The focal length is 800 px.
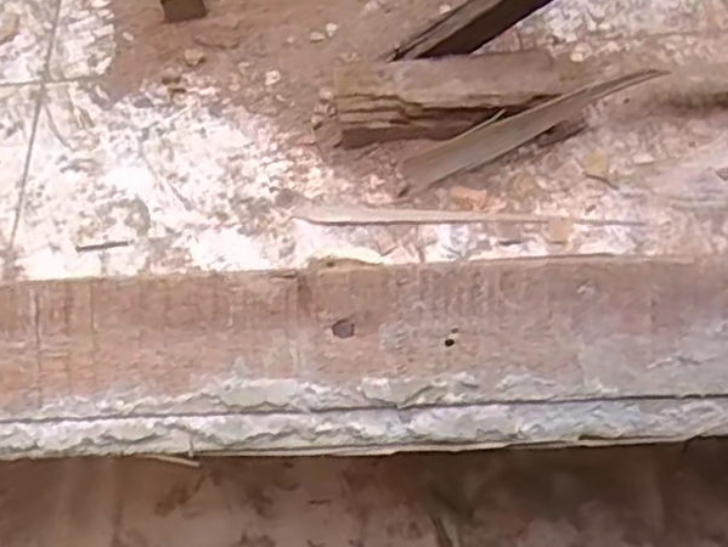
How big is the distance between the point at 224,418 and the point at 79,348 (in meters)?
0.060

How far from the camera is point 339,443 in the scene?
30.1 centimetres

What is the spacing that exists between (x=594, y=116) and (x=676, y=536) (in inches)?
16.98

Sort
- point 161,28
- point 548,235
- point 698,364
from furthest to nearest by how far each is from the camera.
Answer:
point 161,28 → point 548,235 → point 698,364

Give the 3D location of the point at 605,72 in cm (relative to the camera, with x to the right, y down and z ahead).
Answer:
(27.0, -22.4, 89.0)

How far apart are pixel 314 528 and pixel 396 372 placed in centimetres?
38.0

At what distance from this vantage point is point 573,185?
31.32 inches

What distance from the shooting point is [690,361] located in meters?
0.294

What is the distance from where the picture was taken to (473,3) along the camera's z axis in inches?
31.65

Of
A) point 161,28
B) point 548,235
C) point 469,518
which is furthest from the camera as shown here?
point 161,28

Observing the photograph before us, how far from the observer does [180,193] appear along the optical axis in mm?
806

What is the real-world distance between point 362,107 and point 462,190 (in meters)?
0.131

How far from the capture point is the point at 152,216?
79.0 centimetres

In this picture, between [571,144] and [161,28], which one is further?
[161,28]

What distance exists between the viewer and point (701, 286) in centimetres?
29.3

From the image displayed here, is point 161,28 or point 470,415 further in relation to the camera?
point 161,28

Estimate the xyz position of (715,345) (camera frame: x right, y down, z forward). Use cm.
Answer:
(12.9, 2.7, 29.3)

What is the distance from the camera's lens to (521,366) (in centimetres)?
29.6

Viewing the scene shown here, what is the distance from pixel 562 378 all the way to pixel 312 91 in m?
0.635

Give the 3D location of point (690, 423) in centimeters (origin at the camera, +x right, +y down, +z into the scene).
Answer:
(12.2, 5.6, 29.8)

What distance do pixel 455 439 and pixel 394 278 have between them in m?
0.064

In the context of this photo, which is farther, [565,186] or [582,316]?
[565,186]

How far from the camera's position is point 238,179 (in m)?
0.815
